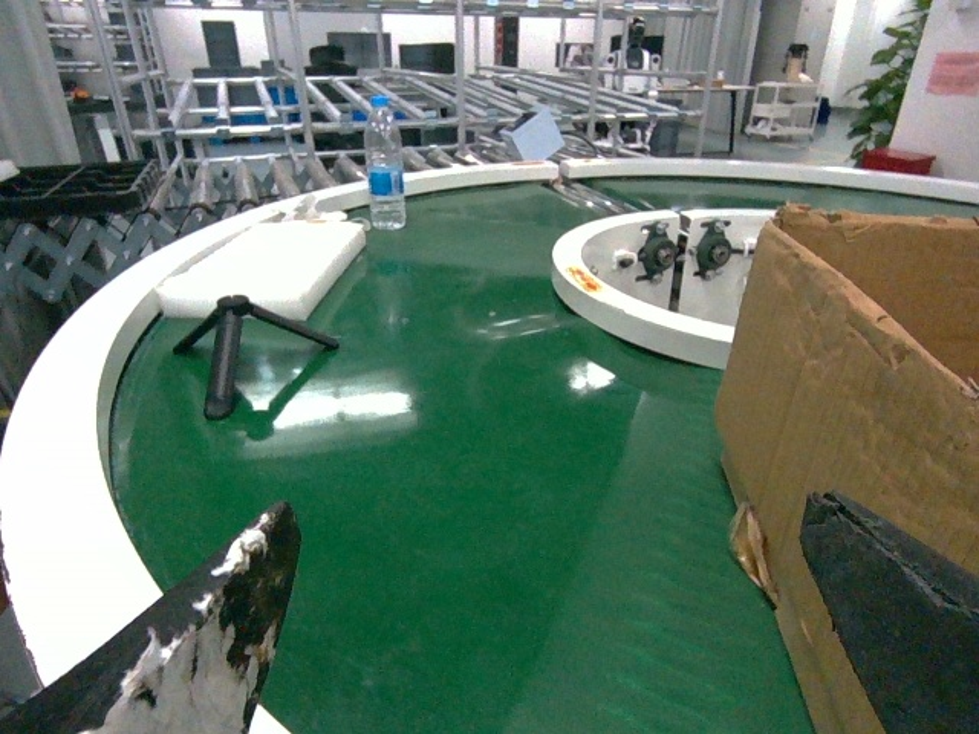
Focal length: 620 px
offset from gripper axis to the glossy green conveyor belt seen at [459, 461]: left 4.3 cm; down 23.8 cm
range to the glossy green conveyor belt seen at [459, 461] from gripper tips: 40.2 cm
